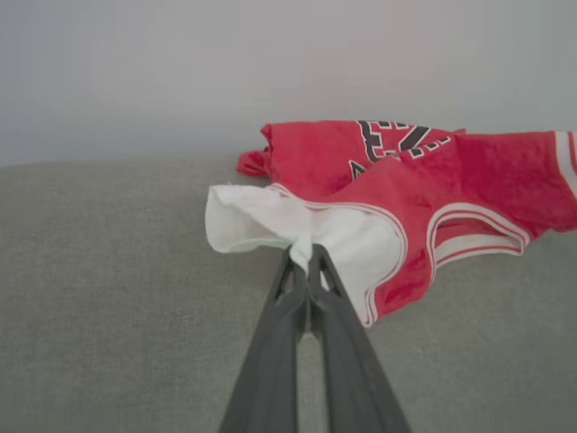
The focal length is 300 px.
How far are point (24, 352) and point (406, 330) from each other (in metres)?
0.296

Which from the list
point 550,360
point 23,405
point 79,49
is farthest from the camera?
point 79,49

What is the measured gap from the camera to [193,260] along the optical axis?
0.888 feet

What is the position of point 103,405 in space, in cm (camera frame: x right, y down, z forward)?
(-12.6, 12.9, 20.6)

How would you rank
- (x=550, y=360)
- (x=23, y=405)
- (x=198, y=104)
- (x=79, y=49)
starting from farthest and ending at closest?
(x=198, y=104) > (x=79, y=49) > (x=550, y=360) > (x=23, y=405)

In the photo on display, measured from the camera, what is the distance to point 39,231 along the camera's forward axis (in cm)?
27.6

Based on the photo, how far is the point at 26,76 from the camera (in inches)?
12.69

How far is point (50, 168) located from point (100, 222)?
4.09 inches

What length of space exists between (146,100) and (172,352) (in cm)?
29.4

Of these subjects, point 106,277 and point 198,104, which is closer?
point 106,277

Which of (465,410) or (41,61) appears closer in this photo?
(465,410)

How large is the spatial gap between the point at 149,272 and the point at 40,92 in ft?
0.871

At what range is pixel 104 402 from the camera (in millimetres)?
207

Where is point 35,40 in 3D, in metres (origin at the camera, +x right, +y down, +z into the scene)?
(-0.256, -0.178, 0.294)

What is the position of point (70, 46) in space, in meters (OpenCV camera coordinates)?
(-0.225, -0.176, 0.303)

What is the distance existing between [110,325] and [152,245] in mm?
73

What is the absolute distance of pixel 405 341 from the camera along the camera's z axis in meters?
0.245

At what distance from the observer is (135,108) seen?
1.221ft

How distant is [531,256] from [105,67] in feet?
1.704

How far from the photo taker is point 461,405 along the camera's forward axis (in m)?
0.222

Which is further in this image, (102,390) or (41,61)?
(41,61)

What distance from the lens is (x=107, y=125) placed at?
0.386 meters

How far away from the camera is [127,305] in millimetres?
244
